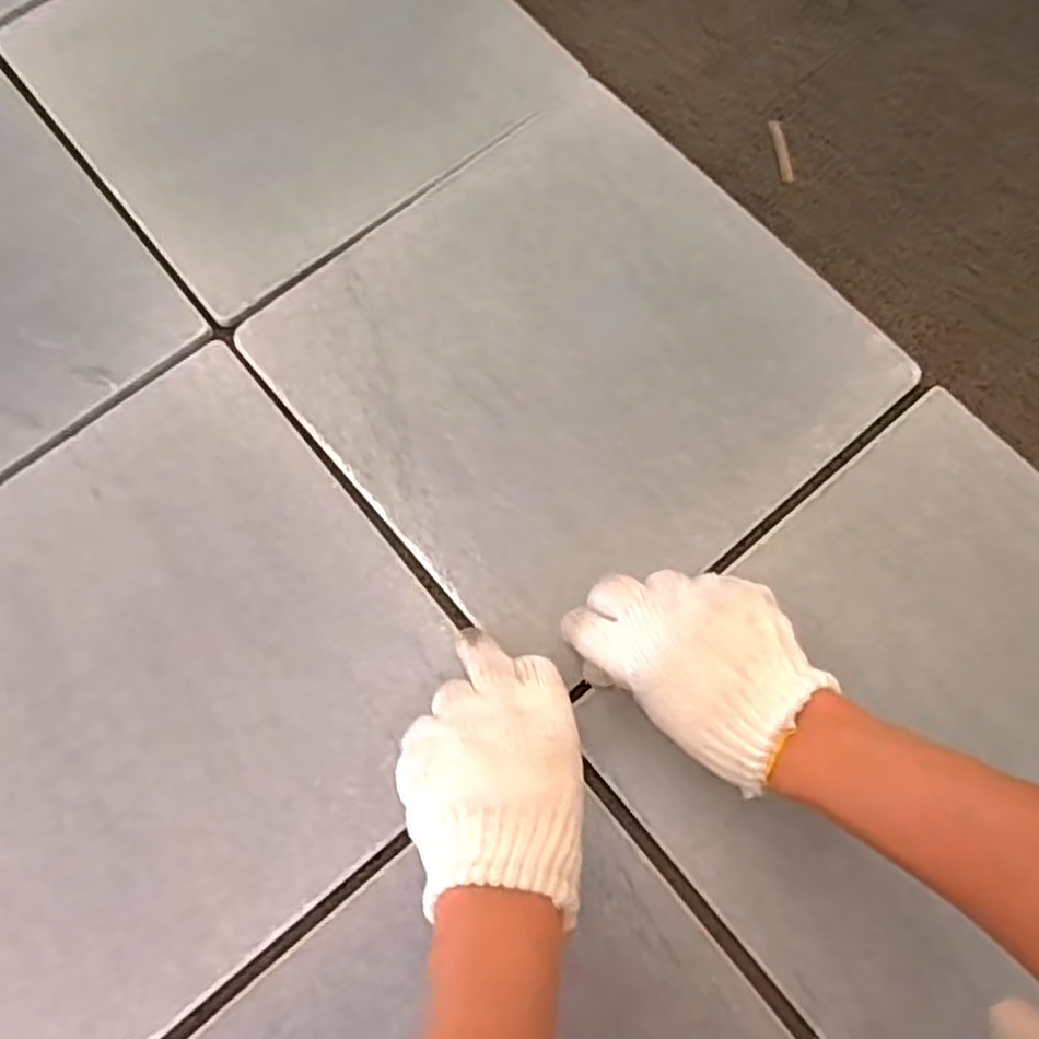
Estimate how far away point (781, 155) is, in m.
0.560
